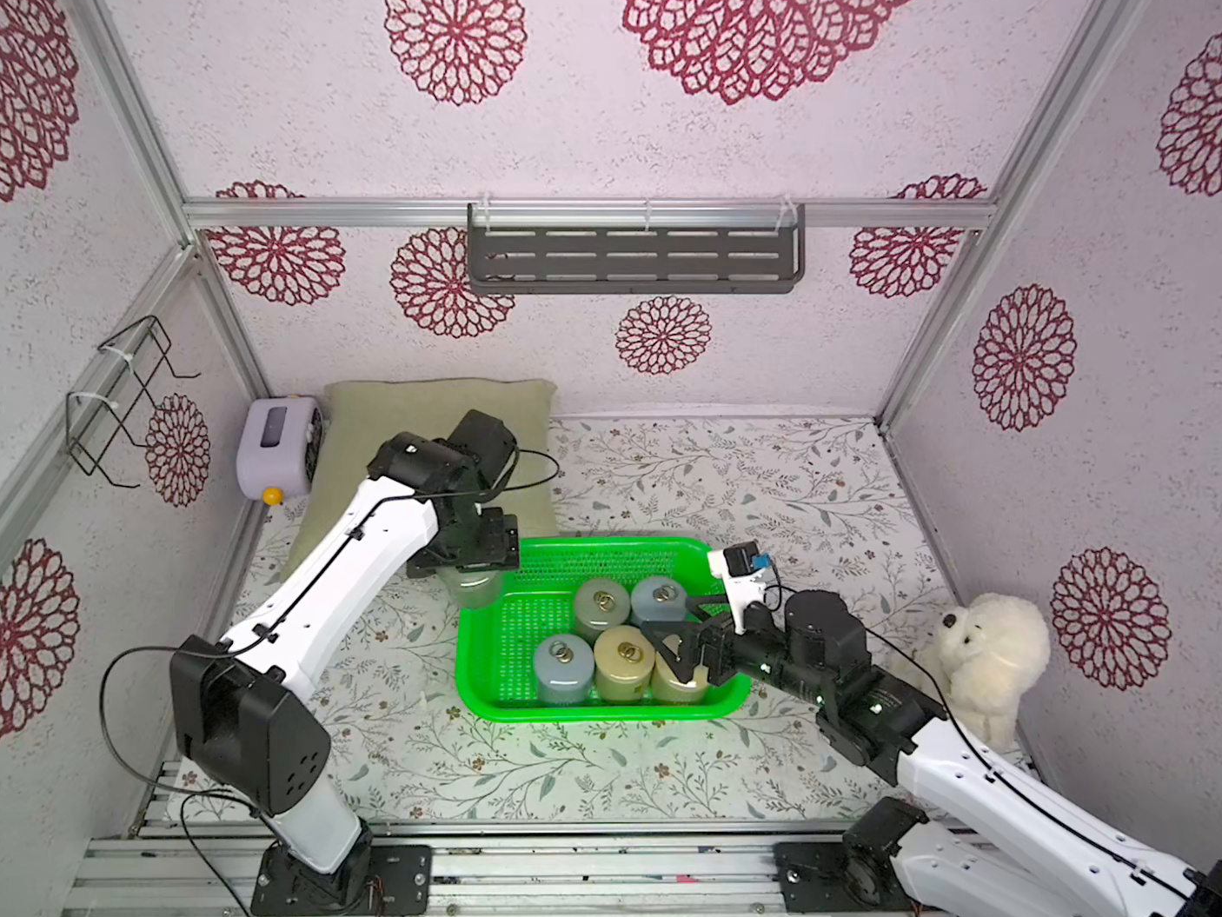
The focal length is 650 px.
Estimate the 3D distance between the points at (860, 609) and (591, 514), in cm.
44.4
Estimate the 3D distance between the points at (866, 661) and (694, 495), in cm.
54.5
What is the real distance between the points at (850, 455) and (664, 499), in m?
0.367
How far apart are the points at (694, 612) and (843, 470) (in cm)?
53.9
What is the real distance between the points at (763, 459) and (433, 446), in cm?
79.5
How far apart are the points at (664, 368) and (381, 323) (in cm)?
51.6
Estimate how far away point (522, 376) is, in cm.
121.5
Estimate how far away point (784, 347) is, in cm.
117.4
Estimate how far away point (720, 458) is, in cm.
119.1
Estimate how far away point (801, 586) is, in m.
1.016
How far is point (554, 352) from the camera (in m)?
1.176
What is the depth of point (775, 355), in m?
1.182
